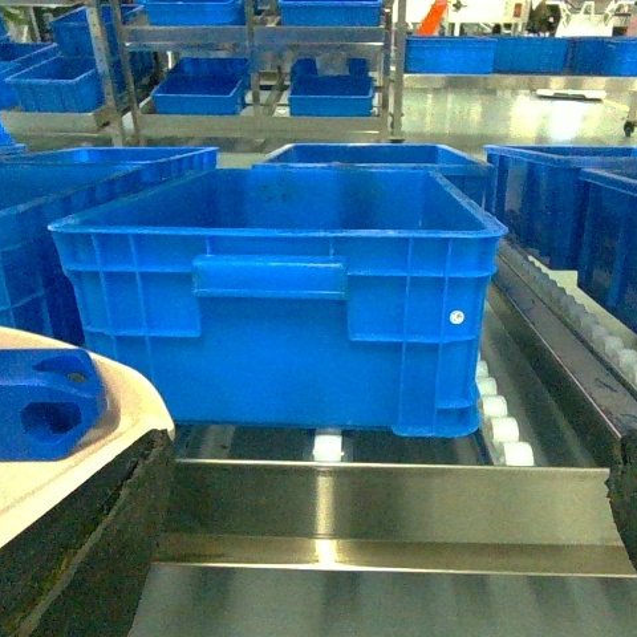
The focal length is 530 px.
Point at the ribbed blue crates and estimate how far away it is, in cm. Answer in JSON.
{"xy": [284, 300], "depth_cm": 37.5}
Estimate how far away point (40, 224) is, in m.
0.46
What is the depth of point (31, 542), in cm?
7.0
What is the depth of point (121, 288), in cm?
37.9
